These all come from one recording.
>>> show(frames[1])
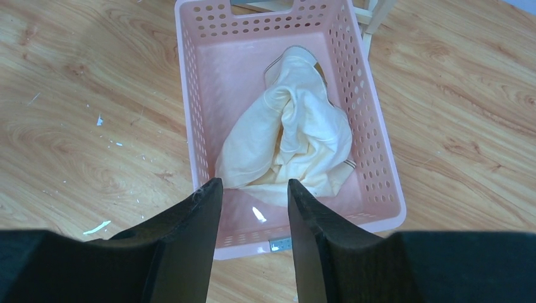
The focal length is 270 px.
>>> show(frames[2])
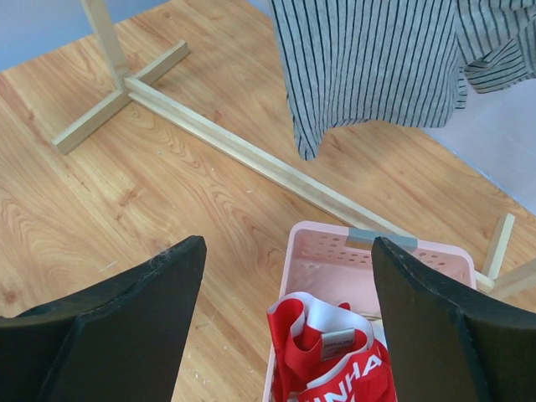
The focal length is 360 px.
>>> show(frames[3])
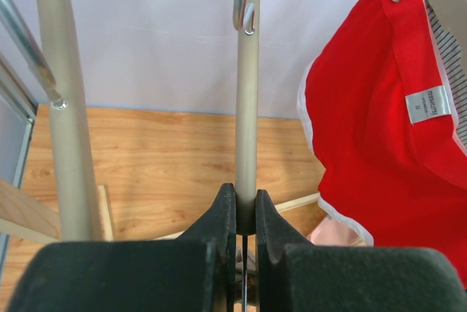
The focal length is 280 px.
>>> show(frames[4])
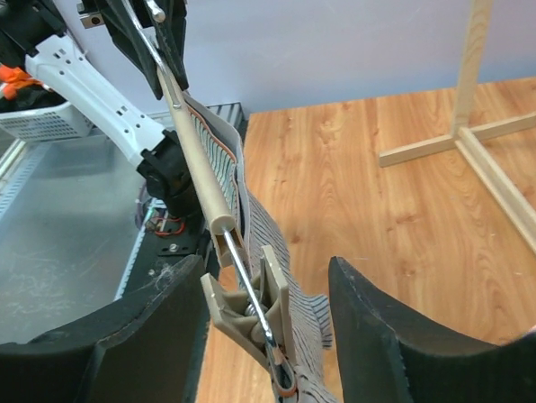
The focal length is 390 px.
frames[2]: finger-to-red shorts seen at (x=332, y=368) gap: 8 in
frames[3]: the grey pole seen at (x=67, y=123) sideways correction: 3 in to the left
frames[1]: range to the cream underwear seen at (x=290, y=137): 10 in
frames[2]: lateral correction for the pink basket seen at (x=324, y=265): right
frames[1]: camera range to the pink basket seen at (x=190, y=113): 11 in
